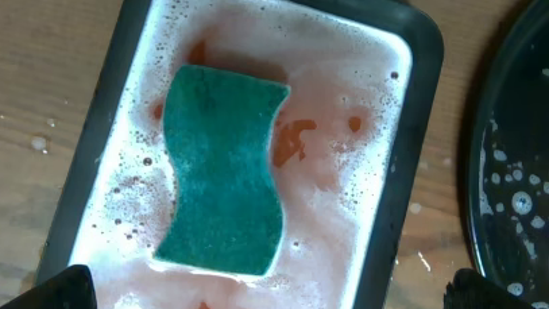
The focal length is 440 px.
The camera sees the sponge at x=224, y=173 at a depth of 10.5 inches.
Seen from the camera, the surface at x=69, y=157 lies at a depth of 10.6 inches.
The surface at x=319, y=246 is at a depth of 11.2 inches.
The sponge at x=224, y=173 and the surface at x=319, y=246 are 3.0 inches apart.
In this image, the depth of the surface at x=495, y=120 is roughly 11.8 inches.
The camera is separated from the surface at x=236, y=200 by 10.6 inches.
